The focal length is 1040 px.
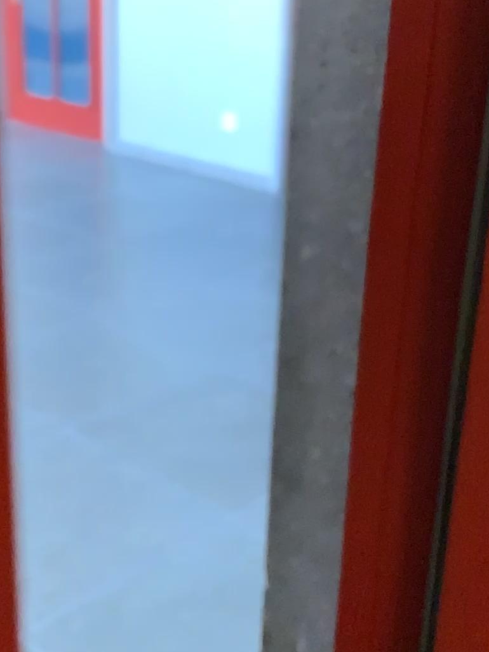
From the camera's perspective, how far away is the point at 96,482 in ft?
9.51

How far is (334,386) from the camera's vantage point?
454mm

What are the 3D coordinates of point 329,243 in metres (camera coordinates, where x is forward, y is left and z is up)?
(0.43, -0.03, 0.03)

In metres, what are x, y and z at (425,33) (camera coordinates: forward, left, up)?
(0.25, -0.04, 0.07)

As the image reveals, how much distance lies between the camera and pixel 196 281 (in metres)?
4.47

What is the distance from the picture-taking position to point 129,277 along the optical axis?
4583 millimetres

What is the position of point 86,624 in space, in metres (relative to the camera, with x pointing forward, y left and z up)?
(2.31, 0.35, -0.67)

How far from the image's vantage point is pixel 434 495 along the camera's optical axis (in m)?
0.28

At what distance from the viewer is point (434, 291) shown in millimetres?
269

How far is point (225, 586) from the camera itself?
2.49 metres

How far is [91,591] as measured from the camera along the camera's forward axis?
244 cm

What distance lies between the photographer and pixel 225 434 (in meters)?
3.20
